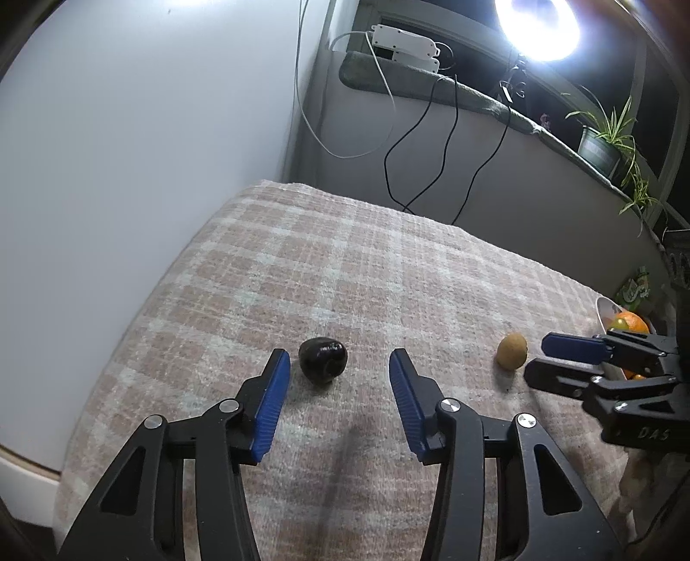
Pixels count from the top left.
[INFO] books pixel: no books in this image
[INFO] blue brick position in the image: not in view
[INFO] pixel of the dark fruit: <322, 358>
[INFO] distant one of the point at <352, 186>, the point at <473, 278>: the point at <352, 186>
